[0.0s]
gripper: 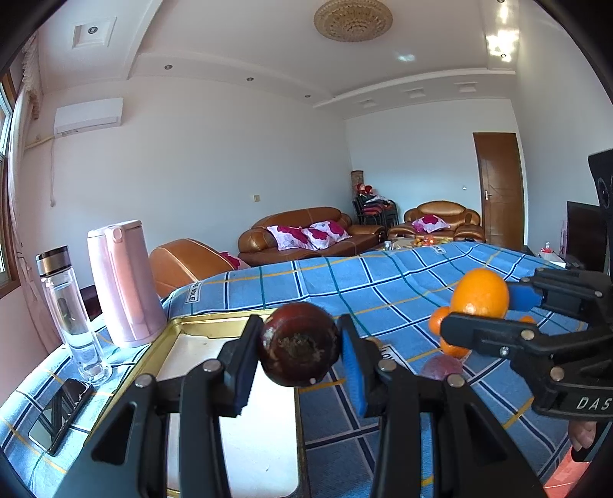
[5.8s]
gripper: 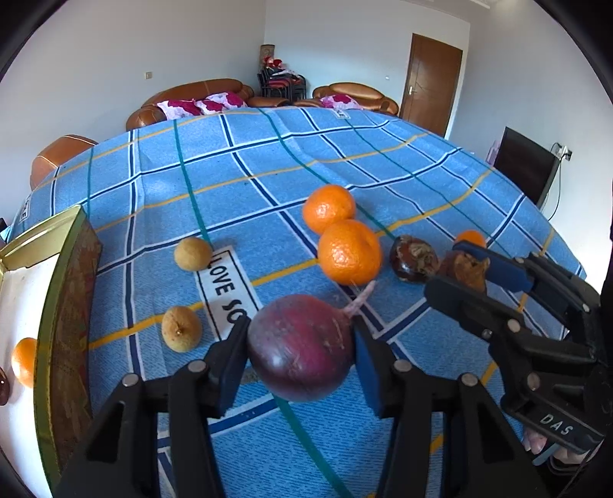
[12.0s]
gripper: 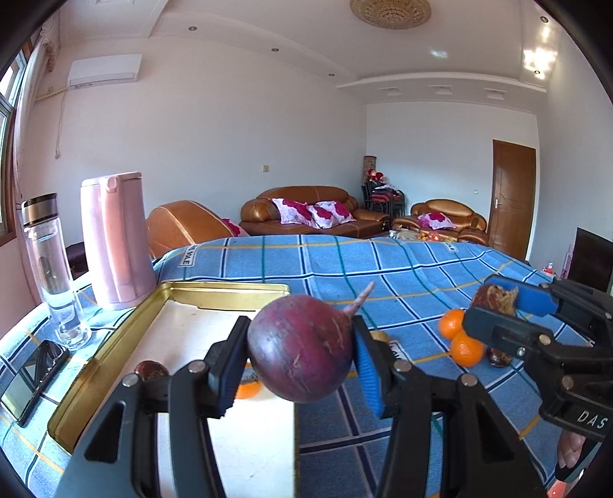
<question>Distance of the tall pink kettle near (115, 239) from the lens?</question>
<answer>25 cm</answer>
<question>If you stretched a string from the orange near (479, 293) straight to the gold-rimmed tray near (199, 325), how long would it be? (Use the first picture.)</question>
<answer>38 cm</answer>
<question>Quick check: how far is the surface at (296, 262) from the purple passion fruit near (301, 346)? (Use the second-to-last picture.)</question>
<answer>10 cm</answer>
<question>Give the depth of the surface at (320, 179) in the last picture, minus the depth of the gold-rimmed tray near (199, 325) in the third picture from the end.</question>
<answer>323 cm</answer>
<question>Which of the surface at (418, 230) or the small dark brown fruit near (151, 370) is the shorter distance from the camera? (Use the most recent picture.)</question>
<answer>the small dark brown fruit near (151, 370)</answer>
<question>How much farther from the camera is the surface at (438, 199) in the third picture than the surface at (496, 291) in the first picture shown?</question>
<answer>328 cm</answer>
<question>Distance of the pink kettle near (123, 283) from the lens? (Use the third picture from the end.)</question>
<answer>29 cm</answer>
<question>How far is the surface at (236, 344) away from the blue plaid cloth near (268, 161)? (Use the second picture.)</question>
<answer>28 cm</answer>
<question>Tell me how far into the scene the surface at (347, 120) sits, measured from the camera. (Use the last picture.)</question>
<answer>371 cm</answer>
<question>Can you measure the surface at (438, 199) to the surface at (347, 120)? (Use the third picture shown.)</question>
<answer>217 cm</answer>
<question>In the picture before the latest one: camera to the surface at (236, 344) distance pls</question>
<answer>9 cm</answer>
